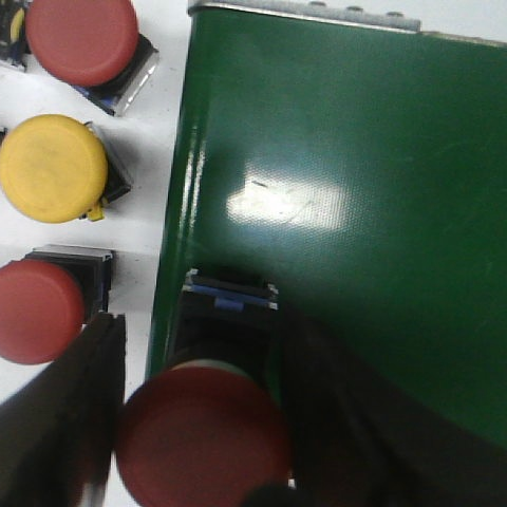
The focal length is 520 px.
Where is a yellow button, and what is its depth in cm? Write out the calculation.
Position in the image: (51, 161)
Edge pixels: (52, 115), (52, 222)
Size in the image = 222 - 115 = 107 px
Actual size ≈ 3.7 cm
Depth = focal length × actual size / size in the image = 520 × 3.7 / 107 = 18.0 cm
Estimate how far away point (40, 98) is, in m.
0.252
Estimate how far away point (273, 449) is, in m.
0.106
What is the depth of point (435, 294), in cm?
19.1
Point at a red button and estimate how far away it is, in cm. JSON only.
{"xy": [30, 303], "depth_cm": 18.6}
